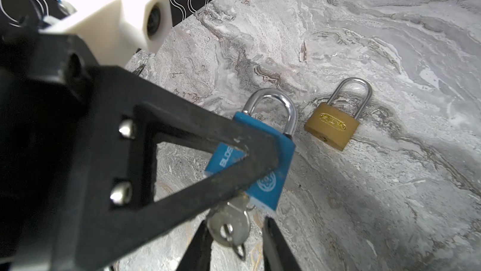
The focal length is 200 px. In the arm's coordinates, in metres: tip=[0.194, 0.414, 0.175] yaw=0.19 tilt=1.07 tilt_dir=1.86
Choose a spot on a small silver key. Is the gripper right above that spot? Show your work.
Small silver key: at (234, 225)
Spot straight below the gripper: (235, 230)
Offset right in the picture ~ 0.000 m
Offset up in the picture ~ 0.001 m
Picture right, in the arm's axes = (cos(yaw), sin(yaw)) = (cos(0.19), sin(0.19)) = (0.982, 0.189)
Picture up, in the arm's axes = (-sin(yaw), cos(yaw)) = (-0.189, 0.982)
Move = offset right * picture right + offset up * picture up = 0.000 * (0.982, 0.189) + 0.001 * (-0.189, 0.982) = (0.000, 0.001) m
Goal = tip + move = (0.194, 0.414) + (0.000, 0.001) = (0.194, 0.415) m
Distance to move = sqrt(0.000**2 + 0.001**2) = 0.001 m
Lined up (within 0.02 m)? 0.001 < 0.02, so yes
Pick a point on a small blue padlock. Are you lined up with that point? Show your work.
Small blue padlock: at (264, 192)
Spot straight below the gripper: (235, 230)
Offset right in the picture ~ 0.015 m
Offset up in the picture ~ 0.014 m
Picture right, in the arm's axes = (cos(yaw), sin(yaw)) = (cos(0.19), sin(0.19)) = (0.982, 0.189)
Picture up, in the arm's axes = (-sin(yaw), cos(yaw)) = (-0.189, 0.982)
Move = offset right * picture right + offset up * picture up = 0.015 * (0.982, 0.189) + 0.014 * (-0.189, 0.982) = (0.012, 0.017) m
Goal = tip + move = (0.194, 0.414) + (0.012, 0.017) = (0.206, 0.431) m
Distance to move = sqrt(0.012**2 + 0.017**2) = 0.021 m
Lined up (within 0.02 m)? 0.021 >= 0.02, so no
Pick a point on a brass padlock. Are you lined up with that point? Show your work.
Brass padlock: at (329, 123)
Spot straight below the gripper: (235, 230)
Offset right in the picture ~ 0.104 m
Offset up in the picture ~ 0.133 m
Picture right, in the arm's axes = (cos(yaw), sin(yaw)) = (cos(0.19), sin(0.19)) = (0.982, 0.189)
Picture up, in the arm's axes = (-sin(yaw), cos(yaw)) = (-0.189, 0.982)
Move = offset right * picture right + offset up * picture up = 0.104 * (0.982, 0.189) + 0.133 * (-0.189, 0.982) = (0.077, 0.150) m
Goal = tip + move = (0.194, 0.414) + (0.077, 0.150) = (0.271, 0.564) m
Distance to move = sqrt(0.077**2 + 0.150**2) = 0.169 m
Lined up (within 0.02 m)? 0.169 >= 0.02, so no
